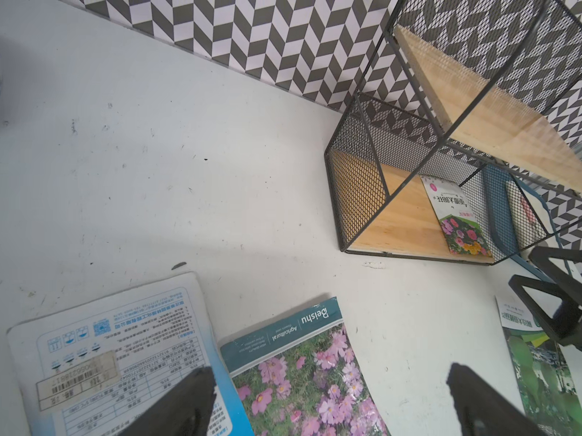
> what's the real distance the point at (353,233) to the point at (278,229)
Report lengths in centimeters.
8
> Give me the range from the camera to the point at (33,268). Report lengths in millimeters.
190
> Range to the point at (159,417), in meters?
0.07
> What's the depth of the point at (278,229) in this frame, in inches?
11
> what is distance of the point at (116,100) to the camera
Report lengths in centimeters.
29
